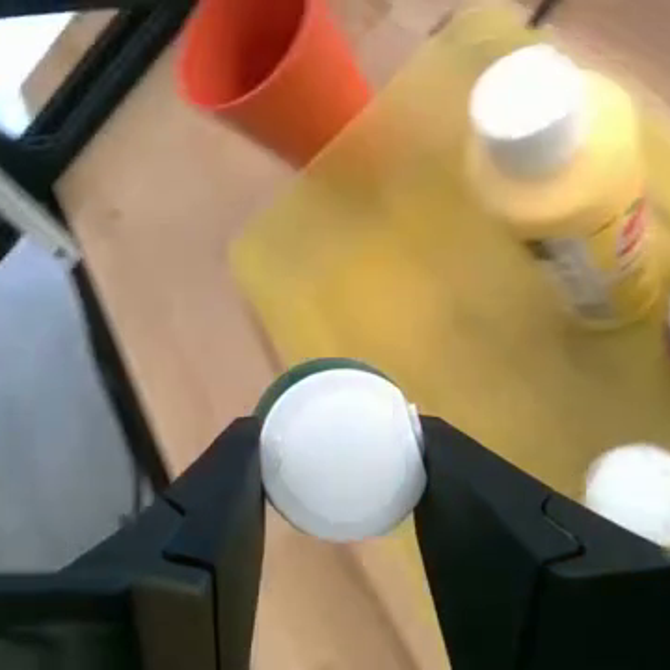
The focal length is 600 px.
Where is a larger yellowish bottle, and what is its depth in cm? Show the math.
Location: (557, 170)
Edge pixels: (481, 199), (643, 176)
Span in the image = sqrt((643 - 481)**2 + (199 - 176)**2) = 164 px
True span ~ 4.8 cm
Distance from the camera = focal length * true span / span in the image = 600 * 4.8 / 164 = 17.6 cm
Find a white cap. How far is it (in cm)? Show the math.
Location: (527, 103)
Edge pixels: (505, 56), (560, 166)
Span in the image = sqrt((560 - 505)**2 + (166 - 56)**2) = 123 px
True span ~ 3.4 cm
Distance from the camera = focal length * true span / span in the image = 600 * 3.4 / 123 = 16.6 cm
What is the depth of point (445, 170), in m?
0.358
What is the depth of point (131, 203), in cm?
52.7
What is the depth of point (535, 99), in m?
0.158
